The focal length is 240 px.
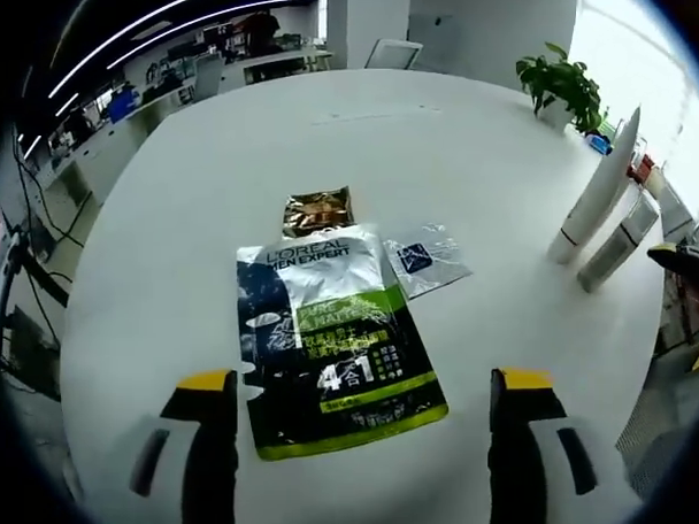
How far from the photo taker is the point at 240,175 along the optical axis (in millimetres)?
269

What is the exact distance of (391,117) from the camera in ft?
1.237

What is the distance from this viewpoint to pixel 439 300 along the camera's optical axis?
0.168 metres

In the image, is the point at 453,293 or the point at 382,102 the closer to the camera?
the point at 453,293

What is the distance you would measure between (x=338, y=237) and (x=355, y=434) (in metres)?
0.149

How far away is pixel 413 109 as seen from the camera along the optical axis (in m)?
0.414

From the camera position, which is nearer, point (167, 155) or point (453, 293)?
point (453, 293)

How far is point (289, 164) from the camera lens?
276mm

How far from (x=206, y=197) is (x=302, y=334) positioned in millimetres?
211

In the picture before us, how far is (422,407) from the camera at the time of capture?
0.122m

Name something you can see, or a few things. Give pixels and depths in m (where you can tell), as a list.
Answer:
- small clear-and-silver packet (428,260)
- tall white tube (593,193)
- white round table (194,207): 0.237 m
- small brown-gold packet (317,210): 0.222 m
- potted plant (559,85)
- large flat sachet (332,345): 0.148 m

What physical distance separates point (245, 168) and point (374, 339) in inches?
10.30

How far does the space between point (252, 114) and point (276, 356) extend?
0.497 metres

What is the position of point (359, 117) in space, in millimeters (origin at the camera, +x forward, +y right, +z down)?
(372, 15, -252)

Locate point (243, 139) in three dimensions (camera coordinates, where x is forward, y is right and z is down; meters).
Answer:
(0.338, -0.178, -0.201)

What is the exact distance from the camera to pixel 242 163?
0.942 ft

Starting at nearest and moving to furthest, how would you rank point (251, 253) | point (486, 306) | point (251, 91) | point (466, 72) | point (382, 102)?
1. point (486, 306)
2. point (251, 253)
3. point (382, 102)
4. point (251, 91)
5. point (466, 72)

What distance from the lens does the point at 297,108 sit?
419mm
